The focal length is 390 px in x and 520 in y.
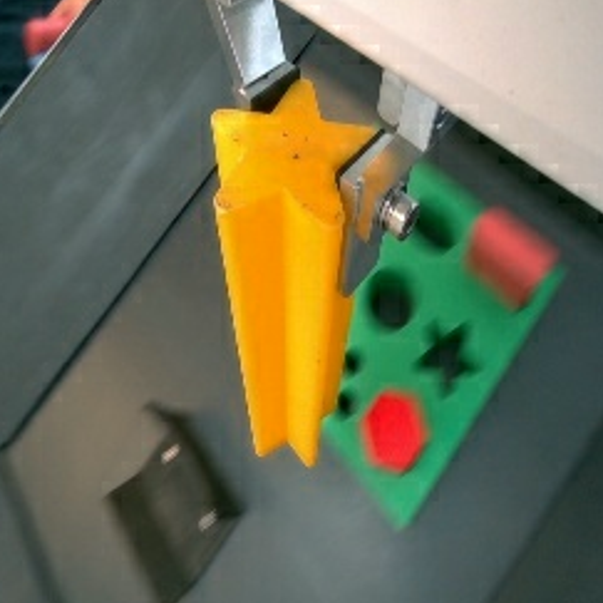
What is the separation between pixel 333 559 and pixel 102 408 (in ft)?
1.077

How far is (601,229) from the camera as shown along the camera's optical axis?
0.395m

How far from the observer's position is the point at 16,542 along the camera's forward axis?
473mm

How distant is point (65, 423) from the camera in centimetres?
51.2

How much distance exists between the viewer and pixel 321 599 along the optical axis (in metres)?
0.389

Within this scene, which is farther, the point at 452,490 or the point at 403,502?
the point at 452,490

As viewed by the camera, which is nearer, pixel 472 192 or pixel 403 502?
pixel 403 502

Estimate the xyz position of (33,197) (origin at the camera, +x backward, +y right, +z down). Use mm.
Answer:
(-486, -345, -101)

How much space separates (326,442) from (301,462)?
0.032 m

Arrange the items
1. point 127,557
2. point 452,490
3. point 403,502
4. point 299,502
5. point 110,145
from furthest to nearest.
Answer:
point 110,145 → point 127,557 → point 299,502 → point 452,490 → point 403,502

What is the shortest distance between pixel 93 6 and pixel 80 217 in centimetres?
19.9

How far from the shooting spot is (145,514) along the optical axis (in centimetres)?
43.8

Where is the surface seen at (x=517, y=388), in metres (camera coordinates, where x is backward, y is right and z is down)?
(-0.394, 0.218, 0.066)

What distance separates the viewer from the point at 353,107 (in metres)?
0.522

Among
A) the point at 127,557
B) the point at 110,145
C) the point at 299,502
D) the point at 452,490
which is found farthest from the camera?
the point at 110,145

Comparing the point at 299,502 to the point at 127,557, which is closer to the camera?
the point at 299,502

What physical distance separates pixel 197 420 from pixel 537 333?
15.18 inches

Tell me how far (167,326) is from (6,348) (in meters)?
0.218

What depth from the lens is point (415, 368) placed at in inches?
14.73

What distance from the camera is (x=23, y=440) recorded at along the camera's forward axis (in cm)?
52.3

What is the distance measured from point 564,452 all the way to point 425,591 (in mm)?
166

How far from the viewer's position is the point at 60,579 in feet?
1.514

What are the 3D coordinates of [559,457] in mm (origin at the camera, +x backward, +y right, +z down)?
(-371, 246, 112)
